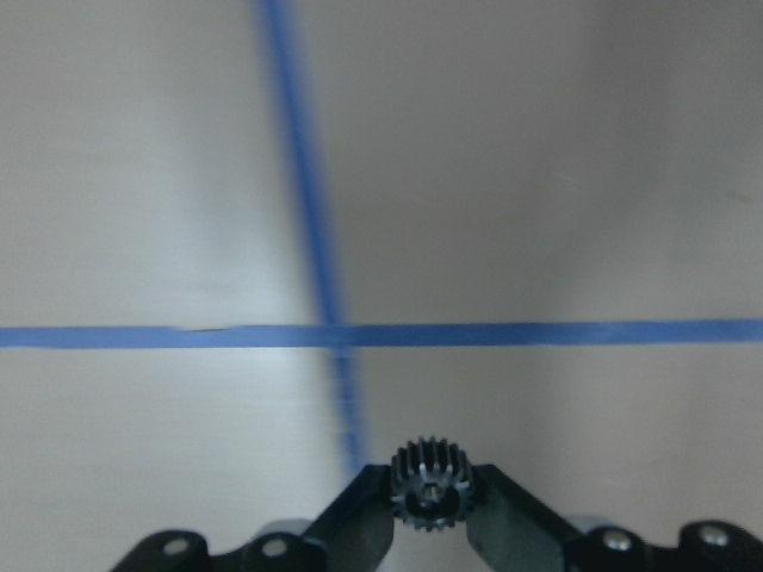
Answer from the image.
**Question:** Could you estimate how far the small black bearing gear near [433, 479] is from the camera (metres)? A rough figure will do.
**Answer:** 0.14 metres

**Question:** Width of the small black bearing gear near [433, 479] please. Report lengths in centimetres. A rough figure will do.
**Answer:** 2 centimetres

